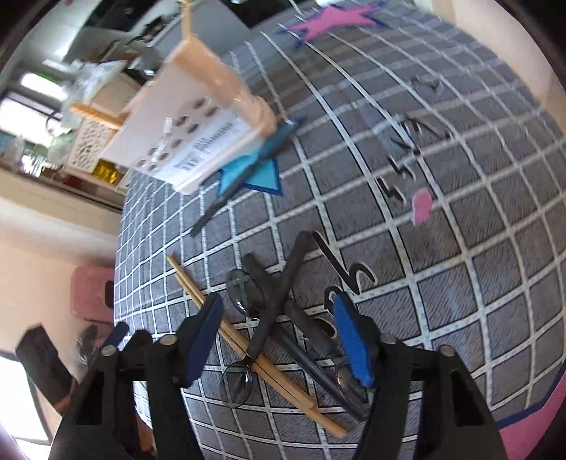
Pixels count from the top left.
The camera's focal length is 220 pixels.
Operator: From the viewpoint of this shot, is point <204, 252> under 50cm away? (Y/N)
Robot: Y
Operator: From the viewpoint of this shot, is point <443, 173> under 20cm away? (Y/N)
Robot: Y
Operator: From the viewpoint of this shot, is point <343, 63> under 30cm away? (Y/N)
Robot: Y
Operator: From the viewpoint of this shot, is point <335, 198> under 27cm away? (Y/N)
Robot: Y
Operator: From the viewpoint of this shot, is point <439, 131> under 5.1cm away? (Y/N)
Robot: N
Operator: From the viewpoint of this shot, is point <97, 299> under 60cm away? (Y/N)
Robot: N
